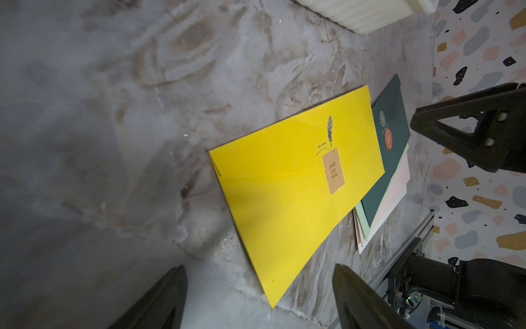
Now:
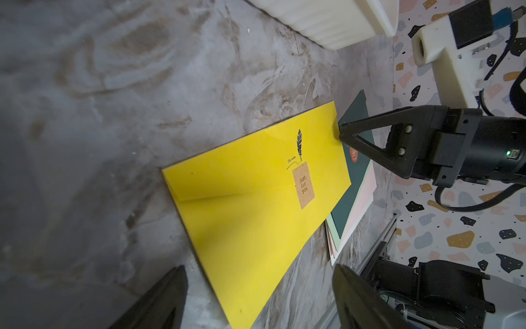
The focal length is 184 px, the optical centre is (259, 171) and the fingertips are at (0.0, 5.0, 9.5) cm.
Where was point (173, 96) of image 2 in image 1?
[216, 86]
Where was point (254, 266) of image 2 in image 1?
[284, 243]
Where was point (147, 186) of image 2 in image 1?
[196, 163]
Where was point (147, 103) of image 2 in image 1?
[196, 92]
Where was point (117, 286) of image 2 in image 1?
[175, 245]
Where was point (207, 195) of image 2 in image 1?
[245, 175]
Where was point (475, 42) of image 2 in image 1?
out of view
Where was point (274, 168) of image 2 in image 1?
[305, 153]
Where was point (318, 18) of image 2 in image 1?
[350, 2]
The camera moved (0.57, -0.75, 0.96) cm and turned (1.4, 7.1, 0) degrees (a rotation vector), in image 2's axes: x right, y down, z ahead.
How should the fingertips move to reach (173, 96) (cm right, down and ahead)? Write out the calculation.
Match in image 1: (216, 86)
Lens distortion: small
With the camera's turn undone = (216, 86) rotated by (-1.4, -7.1, 0) degrees = (192, 88)
Parallax in x = 192 − 173 = 19 px
Pixels from centre = 192 − 259 = -67 px
Depth = (focal length × move right − pixels from centre × move ahead) ÷ parallax = (184 × 0.57 − (-67) × 0.96) ÷ 19 = (104.88 − (-64.32)) ÷ 19 = 169.2 ÷ 19 = 8.9 cm
Right of the camera ≈ -4.2 cm
Down from the camera ≈ -3.4 cm
From the fingertips = (right, down, depth) − fingertips = (-4.2, -3.4, 8.9) − (0.0, 5.0, 9.5) = (-4.2, -8.4, -0.6) cm
If I closed now, would that point be between the fingertips? no
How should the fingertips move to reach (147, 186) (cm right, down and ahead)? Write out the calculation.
Match in image 1: (196, 163)
Lens distortion: small
With the camera's turn undone = (196, 163) rotated by (-1.4, -7.1, 0) degrees = (169, 167)
Parallax in x = 169 − 147 = 22 px
Pixels from centre = 169 − 259 = -90 px
Depth = (focal length × move right − pixels from centre × move ahead) ÷ parallax = (184 × 0.57 − (-90) × 0.96) ÷ 22 = (104.88 − (-86.4)) ÷ 22 = 191.28 ÷ 22 = 8.7 cm
Right of the camera = (x − centre x) × depth ÷ focal length = (147 − 259) × 8.7 ÷ 184 = -5.3 cm
Down from the camera = (y − centre y) × depth ÷ focal length = (186 − 171) × 8.7 ÷ 184 = 0.7 cm
From the fingertips = (right, down, depth) − fingertips = (-5.3, 0.7, 8.7) − (0.0, 5.0, 9.5) = (-5.3, -4.3, -0.8) cm
If I closed now, would that point be between the fingertips? no
